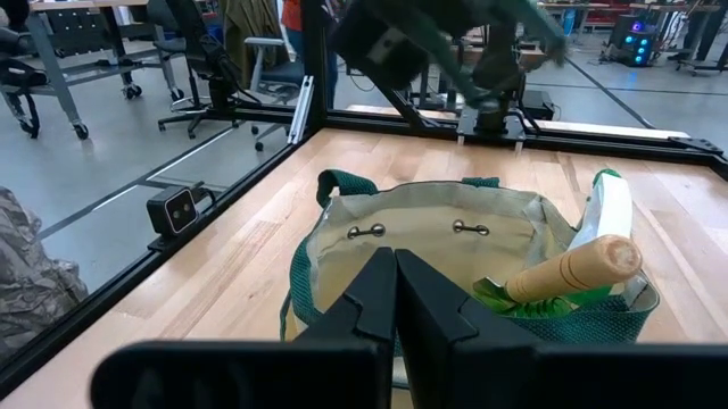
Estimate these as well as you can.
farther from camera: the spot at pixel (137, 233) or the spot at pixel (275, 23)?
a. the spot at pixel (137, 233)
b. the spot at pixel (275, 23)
b.

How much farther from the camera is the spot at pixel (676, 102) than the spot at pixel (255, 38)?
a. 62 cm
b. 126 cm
b.

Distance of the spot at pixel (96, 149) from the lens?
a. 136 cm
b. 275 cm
b.

